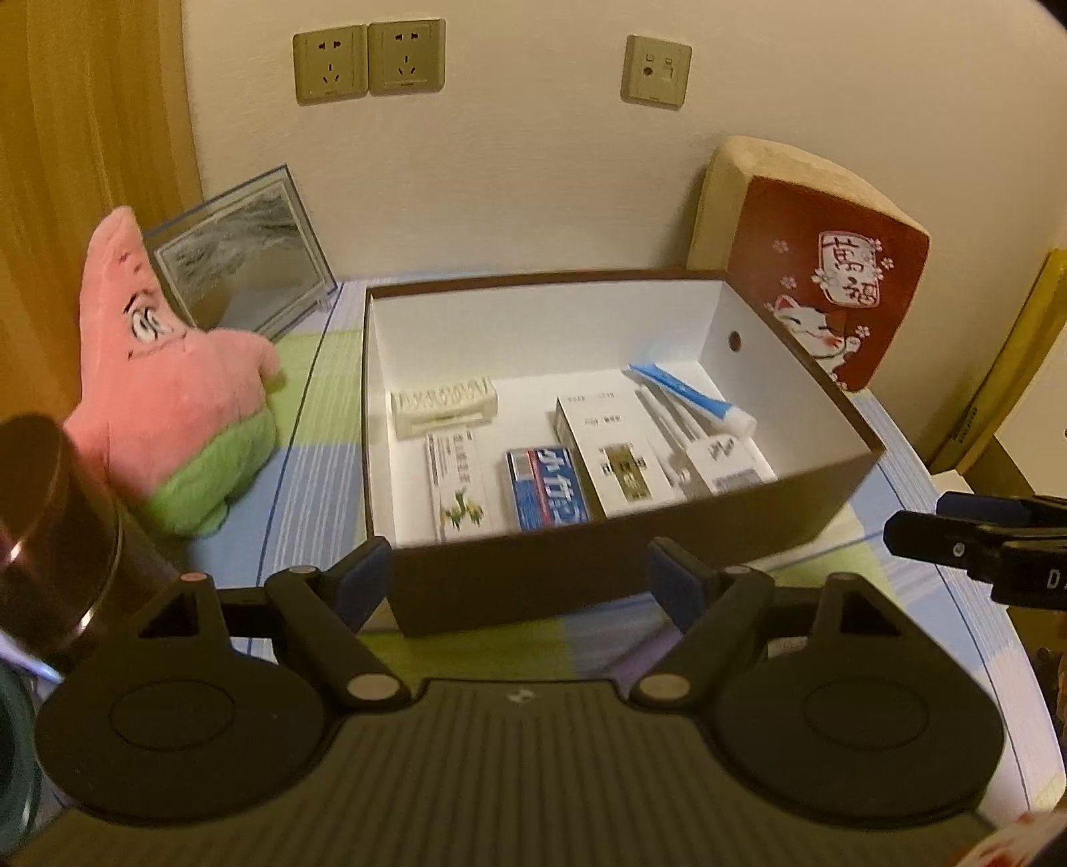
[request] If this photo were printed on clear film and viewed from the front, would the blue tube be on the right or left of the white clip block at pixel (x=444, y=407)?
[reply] Right.
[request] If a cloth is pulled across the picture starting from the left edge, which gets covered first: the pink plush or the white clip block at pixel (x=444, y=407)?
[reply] The pink plush.
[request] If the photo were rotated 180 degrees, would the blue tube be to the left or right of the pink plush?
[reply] Left.
